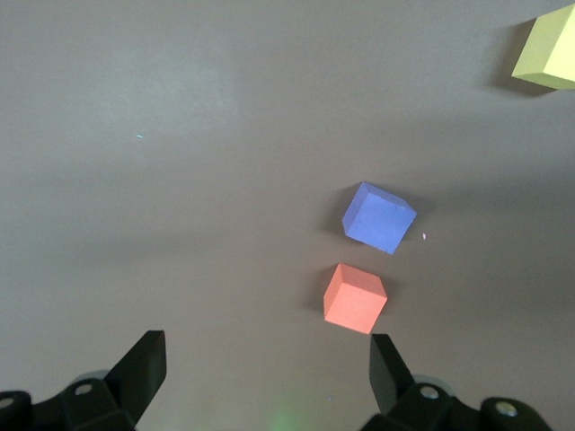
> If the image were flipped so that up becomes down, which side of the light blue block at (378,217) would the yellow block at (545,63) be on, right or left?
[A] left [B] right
[B] right
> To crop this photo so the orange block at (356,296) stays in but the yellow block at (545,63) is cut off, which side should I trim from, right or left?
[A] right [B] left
[A] right
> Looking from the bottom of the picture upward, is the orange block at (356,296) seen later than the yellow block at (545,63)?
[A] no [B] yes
[A] no
